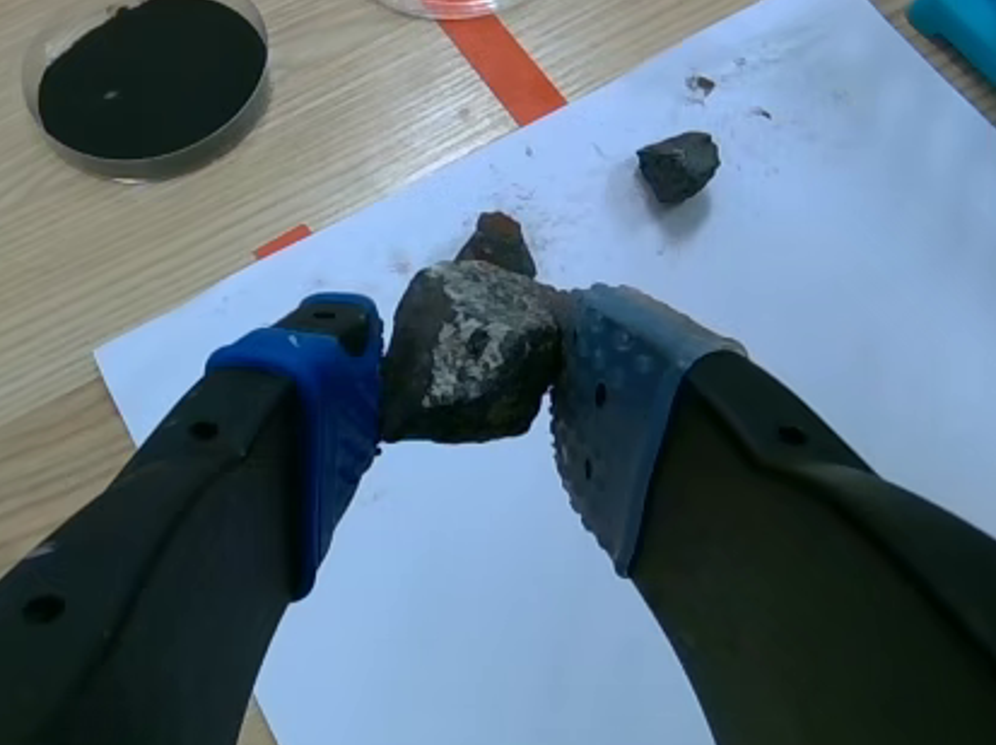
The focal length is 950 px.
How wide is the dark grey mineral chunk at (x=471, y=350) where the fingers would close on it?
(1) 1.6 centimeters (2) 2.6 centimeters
2
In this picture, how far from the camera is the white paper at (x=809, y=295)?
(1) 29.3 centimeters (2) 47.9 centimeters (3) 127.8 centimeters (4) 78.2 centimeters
1
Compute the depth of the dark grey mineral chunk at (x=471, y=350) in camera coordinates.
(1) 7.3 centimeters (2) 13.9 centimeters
2
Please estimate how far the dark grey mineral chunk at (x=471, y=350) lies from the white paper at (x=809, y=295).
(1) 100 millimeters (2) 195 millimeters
2
